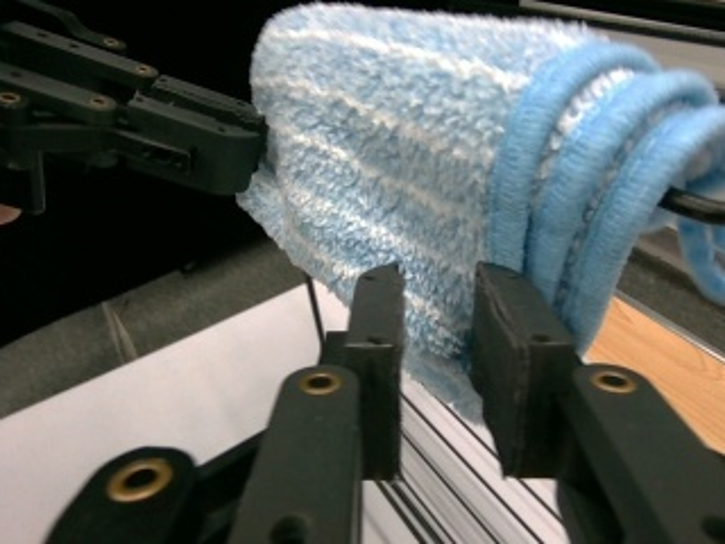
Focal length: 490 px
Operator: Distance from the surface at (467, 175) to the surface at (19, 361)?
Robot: 1595 mm
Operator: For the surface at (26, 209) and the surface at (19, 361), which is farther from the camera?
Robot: The surface at (19, 361)
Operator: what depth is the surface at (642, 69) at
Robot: 94 mm
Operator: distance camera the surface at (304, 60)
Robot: 159 mm
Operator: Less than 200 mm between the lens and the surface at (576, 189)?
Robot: Yes
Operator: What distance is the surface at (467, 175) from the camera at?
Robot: 96 mm
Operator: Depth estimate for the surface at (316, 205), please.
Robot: 159 mm
